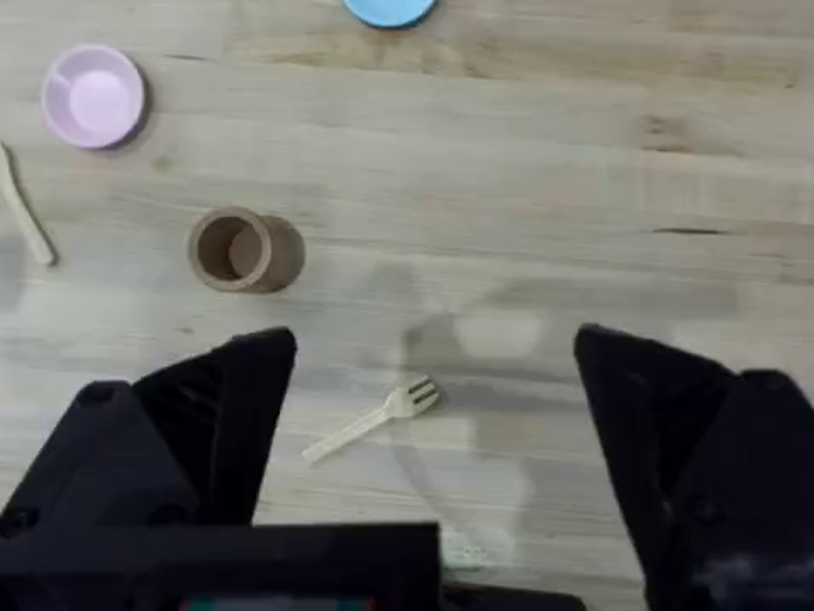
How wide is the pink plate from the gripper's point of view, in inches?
Best guess: 3.1 in.
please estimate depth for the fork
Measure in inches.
The fork sits about 18.2 in away.
